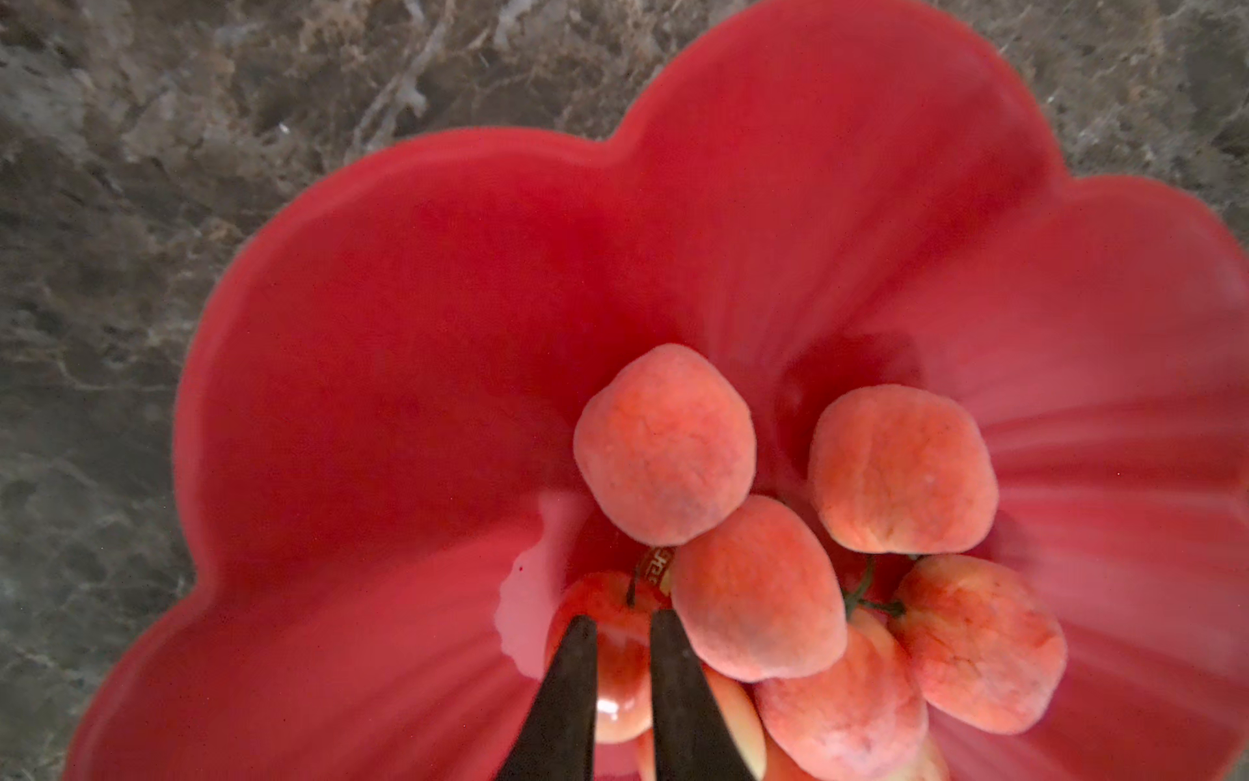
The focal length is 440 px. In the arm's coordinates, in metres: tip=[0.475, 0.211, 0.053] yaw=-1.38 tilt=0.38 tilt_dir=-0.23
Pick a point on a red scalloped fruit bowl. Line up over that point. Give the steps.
Red scalloped fruit bowl: at (404, 340)
Spot straight below the gripper: (611, 578)
Gap right in the image ≈ -0.040 m
Gap up in the image ≈ 0.061 m
Image right, in the arm's axes = (cos(yaw), sin(yaw)) = (cos(-1.38), sin(-1.38)) = (0.190, -0.982)
Image up, in the arm's axes = (-sin(yaw), cos(yaw)) = (0.982, 0.190)
Move = gap right × image right + gap up × image up = -0.040 × (0.190, -0.982) + 0.061 × (0.982, 0.190) = (0.052, 0.051) m
Target = tip + move = (0.475, 0.211) + (0.052, 0.051) = (0.527, 0.262) m
Distance to move = √(0.052² + 0.051²) = 0.073 m
Lined up to begin with (within 0.02 m)? 0.073 ≥ 0.02, so no
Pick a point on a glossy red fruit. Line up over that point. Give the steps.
Glossy red fruit: at (619, 675)
Spot straight below the gripper: (611, 578)
Gap right in the image ≈ 0.000 m
Gap up in the image ≈ -0.015 m
Image right, in the arm's axes = (cos(yaw), sin(yaw)) = (cos(-1.38), sin(-1.38)) = (0.190, -0.982)
Image up, in the arm's axes = (-sin(yaw), cos(yaw)) = (0.982, 0.190)
Move = gap right × image right + gap up × image up = 0.000 × (0.190, -0.982) + (-0.015) × (0.982, 0.190) = (-0.015, -0.003) m
Target = tip + move = (0.475, 0.211) + (-0.015, -0.003) = (0.460, 0.208) m
Distance to move = √((-0.015)² + (-0.003)²) = 0.015 m
Lined up to begin with (within 0.02 m)? 0.015 < 0.02, so yes
